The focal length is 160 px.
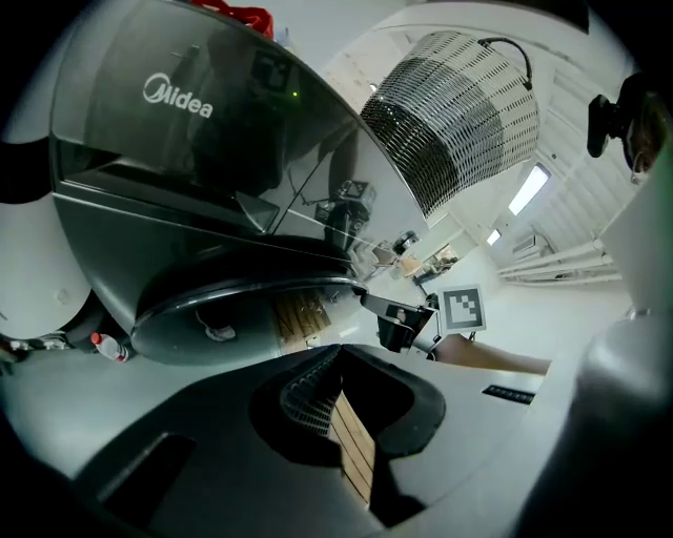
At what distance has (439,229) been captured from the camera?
4785mm

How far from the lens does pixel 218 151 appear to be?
71 millimetres

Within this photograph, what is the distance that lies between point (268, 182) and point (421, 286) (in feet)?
17.92

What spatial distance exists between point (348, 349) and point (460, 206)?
5.24m

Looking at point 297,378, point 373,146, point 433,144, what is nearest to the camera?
point 297,378

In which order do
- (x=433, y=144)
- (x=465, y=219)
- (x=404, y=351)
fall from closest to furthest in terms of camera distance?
(x=404, y=351) → (x=433, y=144) → (x=465, y=219)

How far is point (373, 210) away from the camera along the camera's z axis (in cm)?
18.1

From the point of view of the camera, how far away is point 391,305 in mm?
232

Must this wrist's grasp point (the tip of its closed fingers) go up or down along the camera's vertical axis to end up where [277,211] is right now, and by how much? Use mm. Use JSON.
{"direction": "up", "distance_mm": 101}

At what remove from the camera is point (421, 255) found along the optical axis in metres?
5.01

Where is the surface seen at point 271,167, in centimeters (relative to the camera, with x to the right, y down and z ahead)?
(-4.6, -6.9, 9.5)

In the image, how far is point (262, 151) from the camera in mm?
84

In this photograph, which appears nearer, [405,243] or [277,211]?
[277,211]

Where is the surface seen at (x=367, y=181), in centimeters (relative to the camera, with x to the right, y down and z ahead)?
(2.9, -8.3, 14.1)

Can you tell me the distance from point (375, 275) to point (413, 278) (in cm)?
484.9

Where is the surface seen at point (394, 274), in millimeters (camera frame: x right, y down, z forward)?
(1440, 193, 3875)

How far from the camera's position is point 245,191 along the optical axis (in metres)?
0.10

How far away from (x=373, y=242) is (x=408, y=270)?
446.8cm

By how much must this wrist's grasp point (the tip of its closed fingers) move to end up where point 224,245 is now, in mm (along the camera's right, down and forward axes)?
(-111, -73, 16)

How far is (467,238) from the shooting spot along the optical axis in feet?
13.79

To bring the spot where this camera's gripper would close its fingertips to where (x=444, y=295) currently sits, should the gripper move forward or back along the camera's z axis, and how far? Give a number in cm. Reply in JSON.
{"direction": "forward", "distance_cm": 7.5}

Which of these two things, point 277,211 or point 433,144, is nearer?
point 277,211

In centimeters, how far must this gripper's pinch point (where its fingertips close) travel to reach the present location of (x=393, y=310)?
14.2

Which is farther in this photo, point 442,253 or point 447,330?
point 442,253

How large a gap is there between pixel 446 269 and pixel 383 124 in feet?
17.21

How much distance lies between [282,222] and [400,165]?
27.9 centimetres

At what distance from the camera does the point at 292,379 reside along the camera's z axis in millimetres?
64
